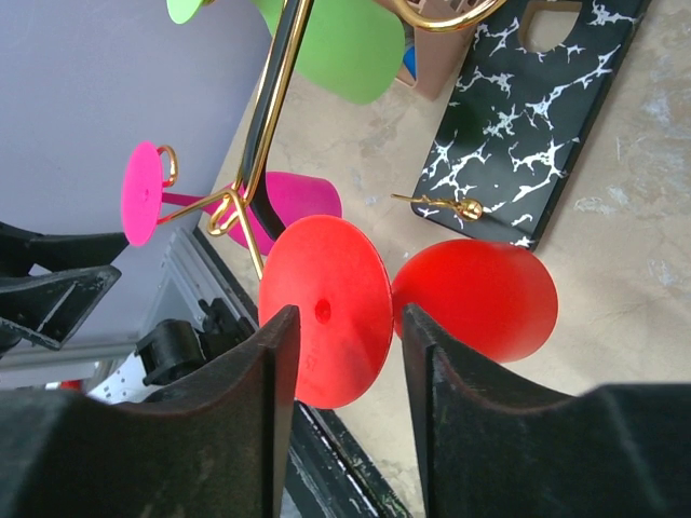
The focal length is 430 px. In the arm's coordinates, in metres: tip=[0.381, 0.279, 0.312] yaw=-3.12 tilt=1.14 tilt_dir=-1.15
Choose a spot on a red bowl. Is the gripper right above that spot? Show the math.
Red bowl: at (481, 296)
Going straight down, the gripper lands at: (358, 309)
Offset right in the image ≈ 0.008 m
Offset up in the image ≈ 0.007 m
Image right, in the arm's axes = (cos(yaw), sin(yaw)) = (cos(-3.12), sin(-3.12)) = (-1.000, -0.022)
Image up, in the arm's axes = (-sin(yaw), cos(yaw)) = (0.022, -1.000)
Move = offset right × image right + offset up × image up = 0.008 × (-1.000, -0.022) + 0.007 × (0.022, -1.000) = (-0.008, -0.007) m
Target = tip + move = (0.381, 0.279) + (-0.008, -0.007) = (0.373, 0.272) m
Distance to move = √((-0.008)² + (-0.007)²) = 0.011 m
Lined up (within 0.02 m)? 0.011 < 0.02, so yes
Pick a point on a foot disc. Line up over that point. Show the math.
Foot disc: at (324, 313)
Going straight down, the gripper lands at: (358, 309)
Offset right in the image ≈ -0.019 m
Offset up in the image ≈ -0.002 m
Image right, in the arm's axes = (cos(yaw), sin(yaw)) = (cos(-3.12), sin(-3.12)) = (-1.000, -0.022)
Image up, in the arm's axes = (-sin(yaw), cos(yaw)) = (0.022, -1.000)
Move = offset right × image right + offset up × image up = -0.019 × (-1.000, -0.022) + (-0.002) × (0.022, -1.000) = (0.019, 0.002) m
Target = tip + move = (0.381, 0.279) + (0.019, 0.002) = (0.400, 0.281) m
Distance to move = √(0.019² + 0.002²) = 0.019 m
Lined up to begin with (within 0.02 m)? 0.019 < 0.02, so yes
